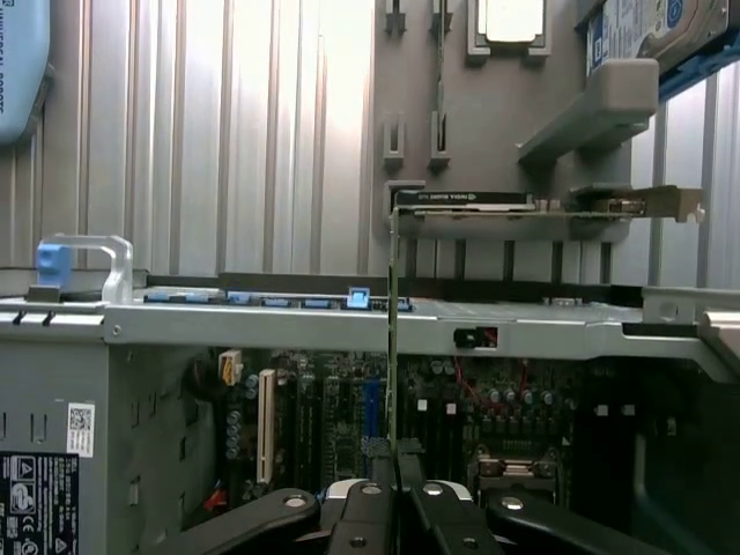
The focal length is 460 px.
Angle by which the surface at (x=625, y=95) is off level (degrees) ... 2
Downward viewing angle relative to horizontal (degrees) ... 89
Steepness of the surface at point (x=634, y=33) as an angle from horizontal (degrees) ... 89
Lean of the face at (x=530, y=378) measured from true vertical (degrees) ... 87
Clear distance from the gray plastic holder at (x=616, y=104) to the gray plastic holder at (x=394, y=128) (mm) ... 90
